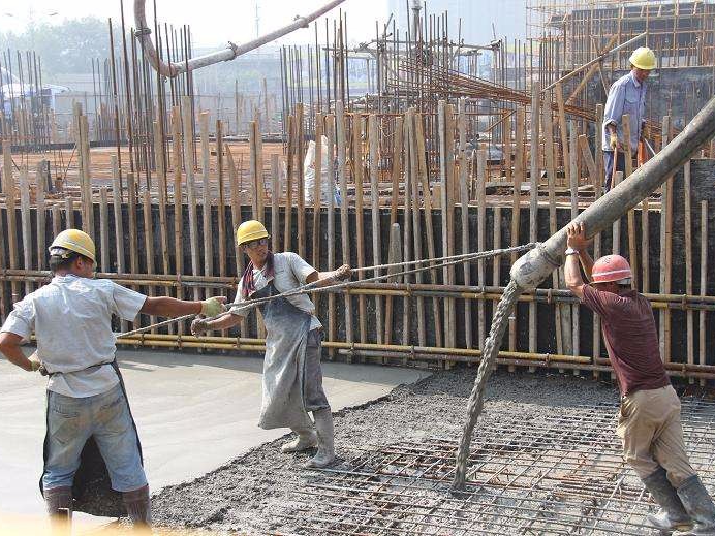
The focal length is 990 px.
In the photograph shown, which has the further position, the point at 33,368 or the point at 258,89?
the point at 258,89

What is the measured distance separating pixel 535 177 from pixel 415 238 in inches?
46.9

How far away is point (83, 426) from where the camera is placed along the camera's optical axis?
16.4 ft

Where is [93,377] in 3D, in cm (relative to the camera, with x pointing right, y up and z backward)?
(-133, -55, -499)

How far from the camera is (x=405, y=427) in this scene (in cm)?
725

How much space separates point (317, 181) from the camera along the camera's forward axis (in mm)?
8943

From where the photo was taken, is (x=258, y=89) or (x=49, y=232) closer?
(x=49, y=232)

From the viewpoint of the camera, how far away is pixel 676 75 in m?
15.1

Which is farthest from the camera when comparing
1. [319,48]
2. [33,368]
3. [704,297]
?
[319,48]

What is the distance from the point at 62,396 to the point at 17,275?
532 cm

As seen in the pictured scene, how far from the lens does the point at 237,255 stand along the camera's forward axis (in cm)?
922

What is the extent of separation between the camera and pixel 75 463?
199 inches

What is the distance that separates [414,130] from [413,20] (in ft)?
20.1

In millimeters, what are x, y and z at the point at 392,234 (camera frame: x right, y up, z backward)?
(307, 293, -8770)

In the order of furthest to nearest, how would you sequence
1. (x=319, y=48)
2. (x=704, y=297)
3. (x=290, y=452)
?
(x=319, y=48) → (x=704, y=297) → (x=290, y=452)

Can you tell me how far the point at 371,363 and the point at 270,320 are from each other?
8.68 ft

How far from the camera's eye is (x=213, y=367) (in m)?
9.10

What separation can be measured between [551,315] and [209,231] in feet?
10.7

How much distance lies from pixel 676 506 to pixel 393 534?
4.80ft

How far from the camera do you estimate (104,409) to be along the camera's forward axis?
503cm

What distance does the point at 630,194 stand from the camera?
199 inches

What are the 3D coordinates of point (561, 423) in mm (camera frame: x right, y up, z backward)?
(1504, -1150, -7269)
